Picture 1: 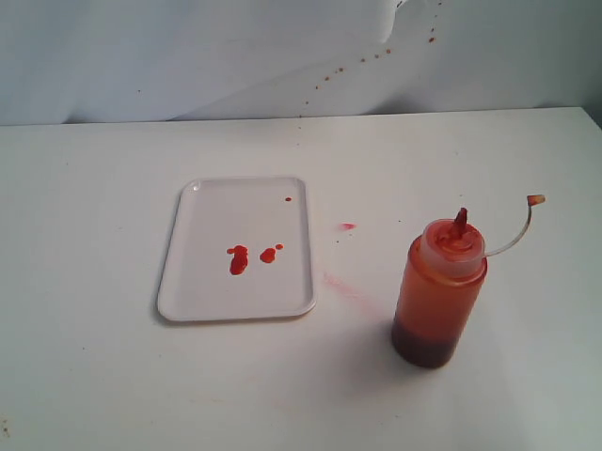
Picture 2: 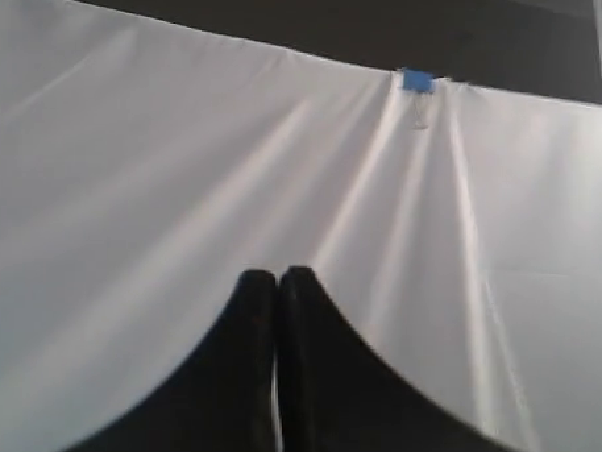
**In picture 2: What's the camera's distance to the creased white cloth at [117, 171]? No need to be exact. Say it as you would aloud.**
six hundred sixty-one millimetres

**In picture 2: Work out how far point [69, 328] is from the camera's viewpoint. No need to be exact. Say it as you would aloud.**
six hundred twelve millimetres

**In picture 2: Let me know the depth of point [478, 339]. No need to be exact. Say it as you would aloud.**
seven hundred forty millimetres

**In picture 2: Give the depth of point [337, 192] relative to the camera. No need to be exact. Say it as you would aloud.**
seven hundred twenty-six millimetres

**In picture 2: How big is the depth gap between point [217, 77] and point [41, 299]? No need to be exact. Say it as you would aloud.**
one hundred nine millimetres

